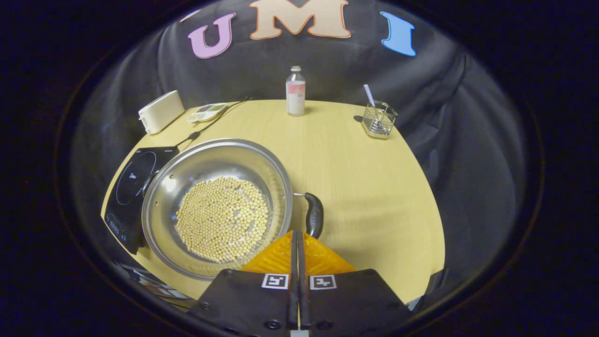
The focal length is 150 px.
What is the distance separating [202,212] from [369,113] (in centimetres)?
52.2

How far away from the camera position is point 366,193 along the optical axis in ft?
0.912

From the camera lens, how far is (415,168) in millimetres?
322

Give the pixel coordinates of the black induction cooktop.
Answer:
(134,185)

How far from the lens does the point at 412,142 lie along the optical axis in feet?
2.083

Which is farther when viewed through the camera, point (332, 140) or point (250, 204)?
point (332, 140)

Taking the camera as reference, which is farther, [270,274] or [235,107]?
[235,107]

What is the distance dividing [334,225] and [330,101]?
1.873 ft

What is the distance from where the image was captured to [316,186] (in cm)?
28.8

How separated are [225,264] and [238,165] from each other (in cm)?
20.6

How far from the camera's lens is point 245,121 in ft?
1.499

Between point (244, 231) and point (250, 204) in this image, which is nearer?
point (244, 231)

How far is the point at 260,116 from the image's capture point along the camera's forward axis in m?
0.482

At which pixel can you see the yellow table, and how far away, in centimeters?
(365, 187), 28.6 centimeters

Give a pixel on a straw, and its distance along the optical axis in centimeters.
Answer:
(368, 94), 37.7 centimeters

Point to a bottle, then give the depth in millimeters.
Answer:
(295, 91), 401 millimeters

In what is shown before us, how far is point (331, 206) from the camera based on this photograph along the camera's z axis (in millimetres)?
260

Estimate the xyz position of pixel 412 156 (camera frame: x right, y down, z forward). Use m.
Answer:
(0.340, -0.055, 0.357)

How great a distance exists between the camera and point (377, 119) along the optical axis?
1.220 feet

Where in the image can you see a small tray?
(207, 112)

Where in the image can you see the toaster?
(161, 111)

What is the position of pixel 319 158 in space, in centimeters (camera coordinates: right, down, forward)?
(4.5, -3.6, 34.1)

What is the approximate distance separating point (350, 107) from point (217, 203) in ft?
1.971
